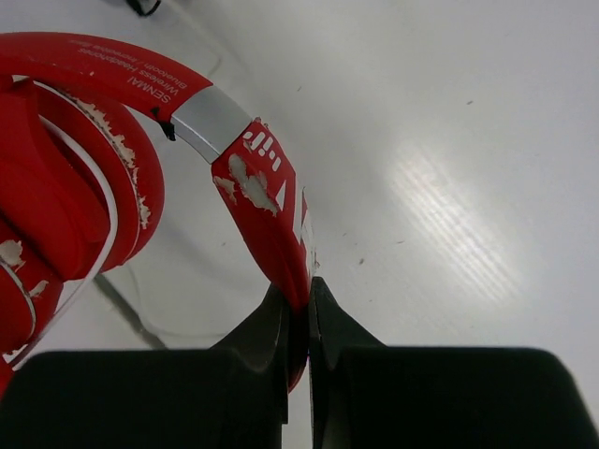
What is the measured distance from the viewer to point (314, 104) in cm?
29.8

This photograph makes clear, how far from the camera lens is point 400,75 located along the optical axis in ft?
0.925

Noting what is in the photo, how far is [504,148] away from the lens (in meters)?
0.279

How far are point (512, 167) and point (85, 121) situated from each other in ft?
0.924

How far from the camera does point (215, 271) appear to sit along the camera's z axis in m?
0.343

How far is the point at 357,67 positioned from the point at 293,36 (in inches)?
2.27

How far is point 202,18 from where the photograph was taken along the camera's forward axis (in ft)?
0.984

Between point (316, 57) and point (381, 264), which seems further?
point (381, 264)

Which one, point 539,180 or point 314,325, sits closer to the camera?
point 314,325

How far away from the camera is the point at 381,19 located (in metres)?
0.277

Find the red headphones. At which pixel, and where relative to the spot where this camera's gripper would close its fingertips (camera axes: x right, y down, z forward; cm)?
(104,70), offset (-4.9, -6.2, -5.6)

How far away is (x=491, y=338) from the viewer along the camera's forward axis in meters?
0.309

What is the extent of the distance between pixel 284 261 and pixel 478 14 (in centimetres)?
26.6

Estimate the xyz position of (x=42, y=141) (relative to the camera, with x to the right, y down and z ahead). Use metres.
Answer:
(-0.083, -0.028, 0.115)

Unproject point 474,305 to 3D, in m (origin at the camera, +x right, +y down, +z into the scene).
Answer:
(0.141, 0.064, 0.306)

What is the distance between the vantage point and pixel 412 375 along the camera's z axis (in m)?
0.032

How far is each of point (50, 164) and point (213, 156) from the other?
0.067m
